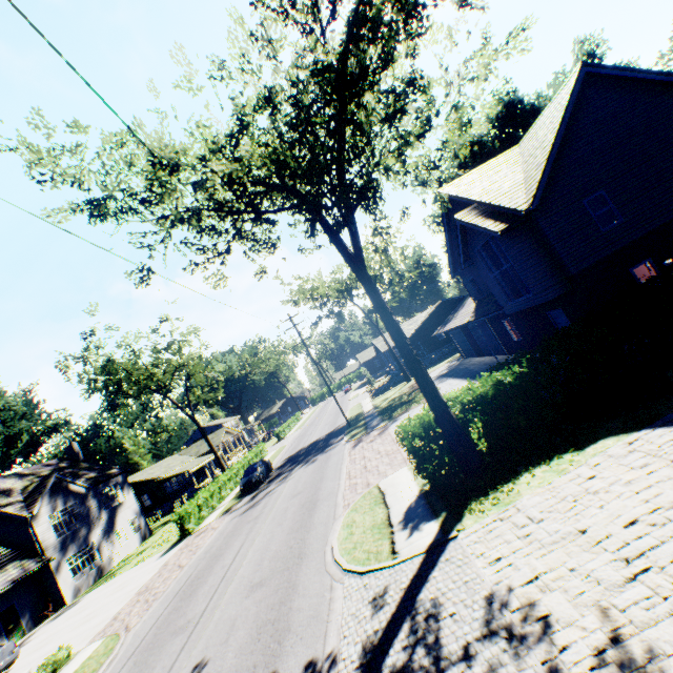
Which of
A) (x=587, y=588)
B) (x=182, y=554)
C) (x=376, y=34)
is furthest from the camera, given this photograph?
(x=182, y=554)

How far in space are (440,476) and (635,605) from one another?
19.6 ft

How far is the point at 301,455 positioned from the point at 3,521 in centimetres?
2205

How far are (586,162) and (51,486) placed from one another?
40988mm

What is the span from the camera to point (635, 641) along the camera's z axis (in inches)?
166

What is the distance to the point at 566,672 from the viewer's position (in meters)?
4.30

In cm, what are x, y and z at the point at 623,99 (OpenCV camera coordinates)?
(1273, -1054, 1495)

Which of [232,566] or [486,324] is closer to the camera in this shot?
[232,566]

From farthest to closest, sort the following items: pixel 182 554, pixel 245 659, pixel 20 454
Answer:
1. pixel 20 454
2. pixel 182 554
3. pixel 245 659

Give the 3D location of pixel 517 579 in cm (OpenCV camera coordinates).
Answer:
(322, 433, 598)

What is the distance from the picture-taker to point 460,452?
10266 millimetres

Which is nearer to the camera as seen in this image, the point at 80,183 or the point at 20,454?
the point at 80,183

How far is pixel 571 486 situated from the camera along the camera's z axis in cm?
754

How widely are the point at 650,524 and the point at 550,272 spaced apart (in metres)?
11.8

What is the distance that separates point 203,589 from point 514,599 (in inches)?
491

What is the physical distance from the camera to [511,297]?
17.5 metres

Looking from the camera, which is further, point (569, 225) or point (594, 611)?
point (569, 225)

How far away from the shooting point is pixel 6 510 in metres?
24.2

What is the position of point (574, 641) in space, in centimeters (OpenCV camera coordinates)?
(324, 415, 457)

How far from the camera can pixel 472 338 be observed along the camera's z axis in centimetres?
2861

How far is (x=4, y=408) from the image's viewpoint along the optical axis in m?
54.0

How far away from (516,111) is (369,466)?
49934mm

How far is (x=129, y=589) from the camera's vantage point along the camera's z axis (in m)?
18.9
